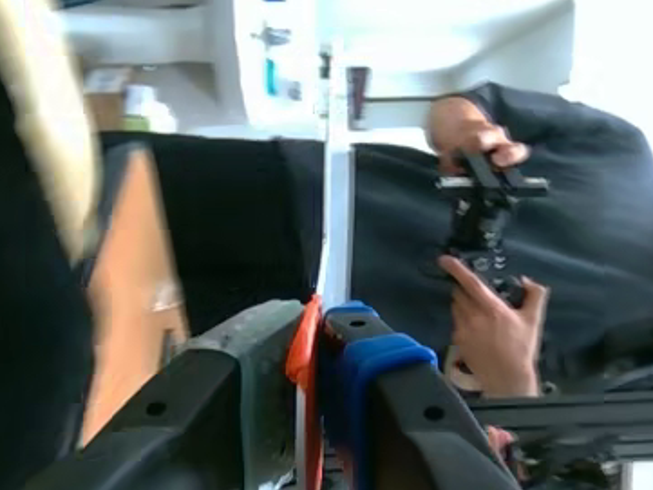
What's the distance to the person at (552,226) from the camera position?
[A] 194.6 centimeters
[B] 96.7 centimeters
[B]
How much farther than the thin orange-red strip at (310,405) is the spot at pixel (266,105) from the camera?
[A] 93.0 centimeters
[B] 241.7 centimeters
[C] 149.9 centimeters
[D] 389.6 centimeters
[B]
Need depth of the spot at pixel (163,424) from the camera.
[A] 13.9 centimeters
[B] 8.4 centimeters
[B]
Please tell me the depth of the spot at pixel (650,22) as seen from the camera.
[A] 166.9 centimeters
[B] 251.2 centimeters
[B]
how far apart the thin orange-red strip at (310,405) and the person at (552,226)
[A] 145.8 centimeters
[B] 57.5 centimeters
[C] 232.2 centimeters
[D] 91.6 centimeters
[D]
